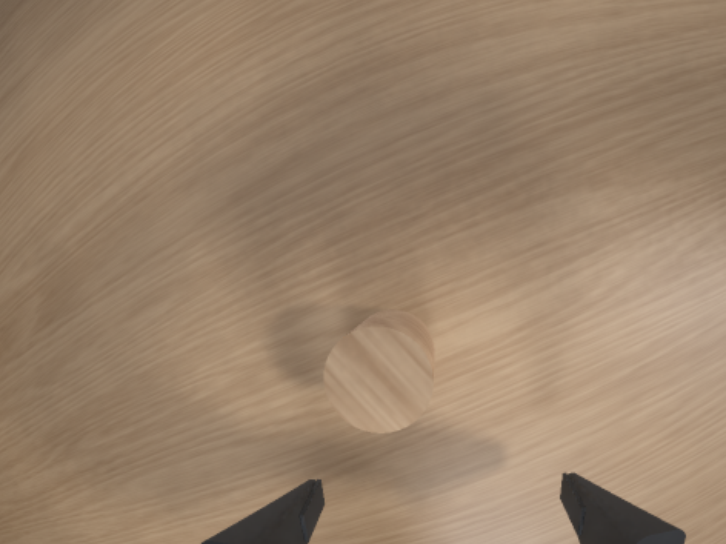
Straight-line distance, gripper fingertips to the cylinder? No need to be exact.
approx 6 centimetres
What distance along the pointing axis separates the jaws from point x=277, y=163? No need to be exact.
3 centimetres or so.
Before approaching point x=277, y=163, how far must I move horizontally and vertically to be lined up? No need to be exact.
Shift it 7 centimetres left and 12 centimetres up.
